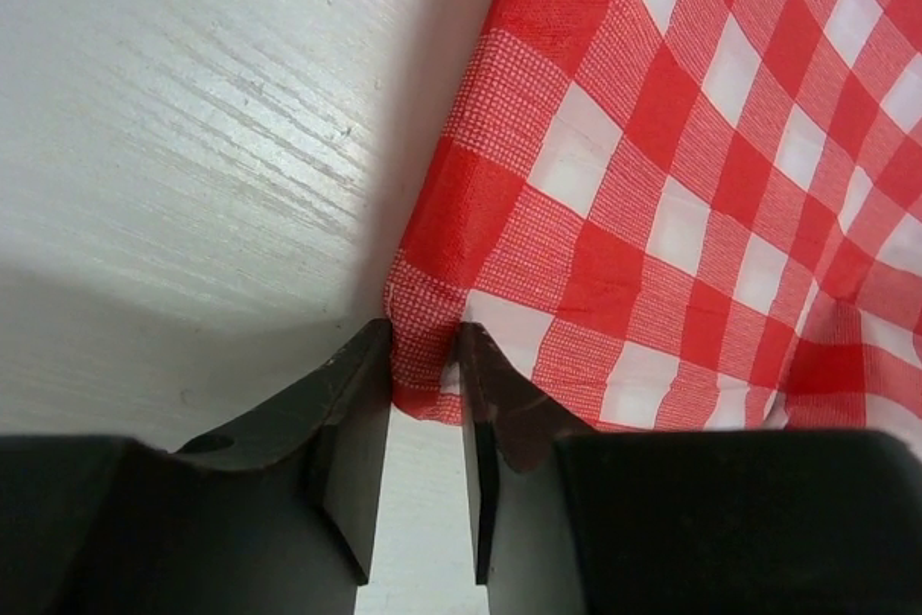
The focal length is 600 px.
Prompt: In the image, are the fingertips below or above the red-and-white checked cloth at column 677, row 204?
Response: Below.

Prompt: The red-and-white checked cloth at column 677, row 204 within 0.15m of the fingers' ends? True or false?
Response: True.

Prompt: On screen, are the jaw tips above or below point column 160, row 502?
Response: Above.

